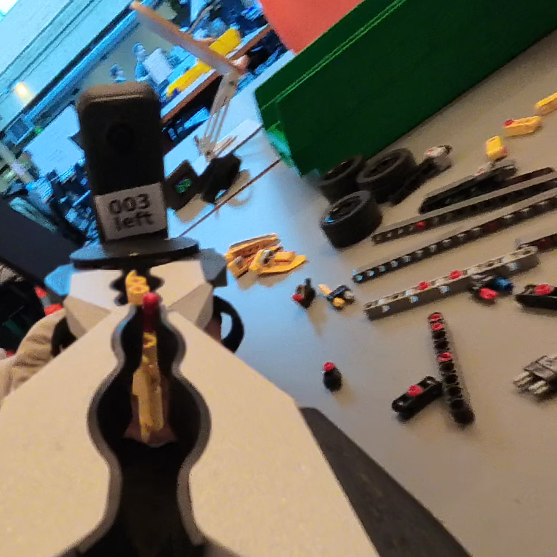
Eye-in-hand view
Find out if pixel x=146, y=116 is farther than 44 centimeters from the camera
No.
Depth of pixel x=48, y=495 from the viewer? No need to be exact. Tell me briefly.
7 centimeters from the camera.
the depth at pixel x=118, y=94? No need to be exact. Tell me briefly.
That's 26 centimeters.
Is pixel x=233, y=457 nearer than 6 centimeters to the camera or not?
No.
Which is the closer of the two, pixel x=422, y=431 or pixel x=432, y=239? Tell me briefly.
Looks like pixel x=422, y=431.
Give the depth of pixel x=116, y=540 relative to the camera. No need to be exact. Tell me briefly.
Estimated at 23 centimeters.
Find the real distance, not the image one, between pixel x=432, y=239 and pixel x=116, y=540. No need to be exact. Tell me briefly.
approx 26 centimeters
